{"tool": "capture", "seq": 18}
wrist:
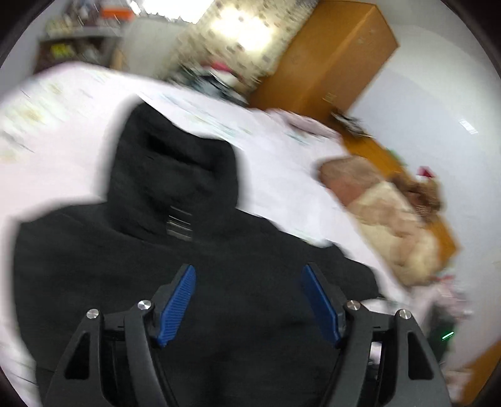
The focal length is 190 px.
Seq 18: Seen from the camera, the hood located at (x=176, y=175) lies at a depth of 32 cm.
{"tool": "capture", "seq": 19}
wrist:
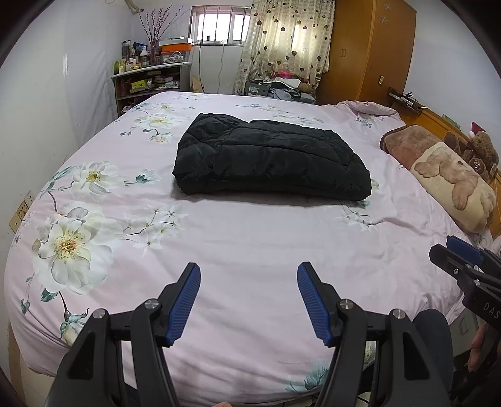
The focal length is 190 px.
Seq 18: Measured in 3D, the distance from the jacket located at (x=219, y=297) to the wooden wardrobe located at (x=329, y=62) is 156 cm.
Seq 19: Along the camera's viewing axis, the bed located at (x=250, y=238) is 34 cm out.
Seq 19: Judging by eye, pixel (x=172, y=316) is 7 cm from the camera.
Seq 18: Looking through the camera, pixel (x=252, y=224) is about 36 cm away.
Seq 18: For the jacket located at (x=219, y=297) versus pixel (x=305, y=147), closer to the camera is the jacket located at (x=219, y=297).
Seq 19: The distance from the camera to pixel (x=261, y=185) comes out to 39 cm.
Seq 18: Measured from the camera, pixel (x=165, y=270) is 20 cm away.
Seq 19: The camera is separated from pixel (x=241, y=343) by 21 cm.
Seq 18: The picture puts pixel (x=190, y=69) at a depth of 126 cm.
